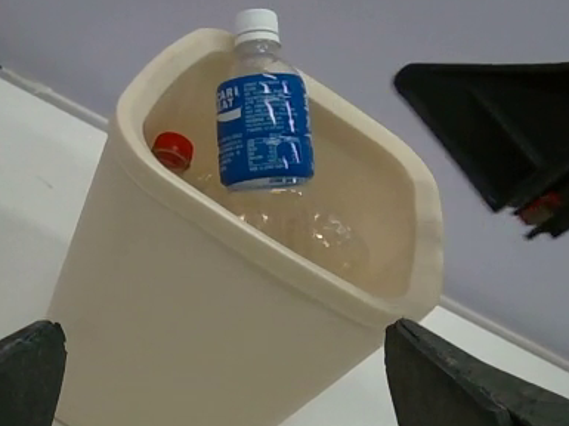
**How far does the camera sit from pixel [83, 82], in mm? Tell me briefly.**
I'd say 718 mm.

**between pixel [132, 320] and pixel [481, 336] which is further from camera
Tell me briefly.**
Pixel [481, 336] is further.

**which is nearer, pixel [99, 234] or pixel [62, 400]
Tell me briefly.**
Pixel [99, 234] is nearer the lens.

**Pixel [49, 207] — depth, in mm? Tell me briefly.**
Maybe 574 mm.

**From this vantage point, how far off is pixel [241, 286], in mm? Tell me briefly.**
It's 295 mm away.

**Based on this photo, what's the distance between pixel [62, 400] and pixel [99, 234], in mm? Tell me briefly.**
Around 166 mm.

